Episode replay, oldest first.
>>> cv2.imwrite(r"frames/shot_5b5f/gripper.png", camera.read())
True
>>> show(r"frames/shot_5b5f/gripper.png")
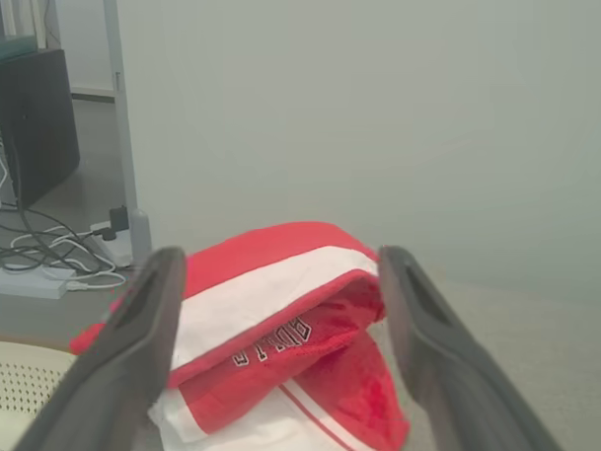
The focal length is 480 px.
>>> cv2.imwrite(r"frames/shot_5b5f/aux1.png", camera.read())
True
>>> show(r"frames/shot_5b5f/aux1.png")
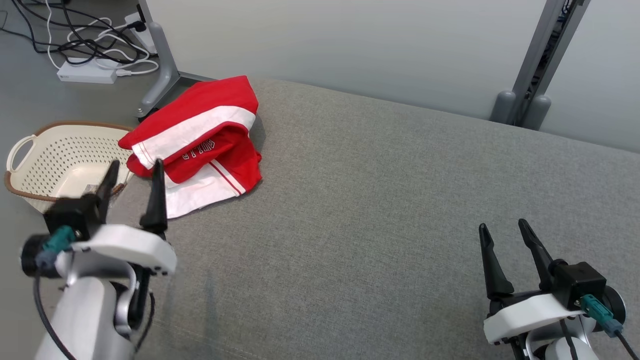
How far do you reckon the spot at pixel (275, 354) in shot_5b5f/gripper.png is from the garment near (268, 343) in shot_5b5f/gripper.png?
0.3 inches.
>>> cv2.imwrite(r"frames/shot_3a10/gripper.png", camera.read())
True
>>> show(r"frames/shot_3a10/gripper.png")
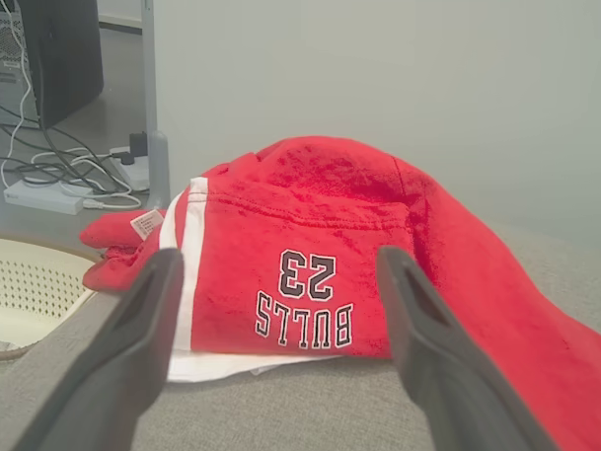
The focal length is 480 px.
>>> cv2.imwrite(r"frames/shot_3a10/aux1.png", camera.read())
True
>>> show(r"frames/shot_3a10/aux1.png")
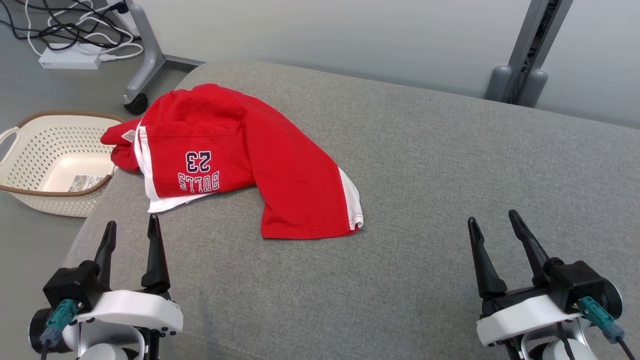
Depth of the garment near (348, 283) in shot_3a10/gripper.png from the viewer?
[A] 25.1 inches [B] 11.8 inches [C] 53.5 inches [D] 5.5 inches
B
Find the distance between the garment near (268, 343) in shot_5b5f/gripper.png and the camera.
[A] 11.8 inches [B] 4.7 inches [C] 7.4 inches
A
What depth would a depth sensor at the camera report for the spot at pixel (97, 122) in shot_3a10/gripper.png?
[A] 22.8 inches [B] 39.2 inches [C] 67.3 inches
C
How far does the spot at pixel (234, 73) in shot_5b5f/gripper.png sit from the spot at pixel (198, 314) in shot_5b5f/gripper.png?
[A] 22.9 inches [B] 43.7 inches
A
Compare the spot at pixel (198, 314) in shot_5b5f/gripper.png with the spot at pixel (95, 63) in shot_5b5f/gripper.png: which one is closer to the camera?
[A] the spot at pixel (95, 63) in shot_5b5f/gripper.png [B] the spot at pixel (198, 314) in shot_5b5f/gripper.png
B
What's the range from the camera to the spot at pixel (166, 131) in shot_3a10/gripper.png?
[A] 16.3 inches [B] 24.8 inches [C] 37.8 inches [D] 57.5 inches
C
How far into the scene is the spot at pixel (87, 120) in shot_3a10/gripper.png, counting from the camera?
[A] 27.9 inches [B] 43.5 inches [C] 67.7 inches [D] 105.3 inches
C
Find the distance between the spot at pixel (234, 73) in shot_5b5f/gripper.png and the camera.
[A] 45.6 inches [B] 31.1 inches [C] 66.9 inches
B
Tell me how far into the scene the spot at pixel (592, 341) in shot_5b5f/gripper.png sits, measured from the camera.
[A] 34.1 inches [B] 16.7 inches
B
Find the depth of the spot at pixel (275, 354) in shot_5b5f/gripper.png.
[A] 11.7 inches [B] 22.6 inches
A
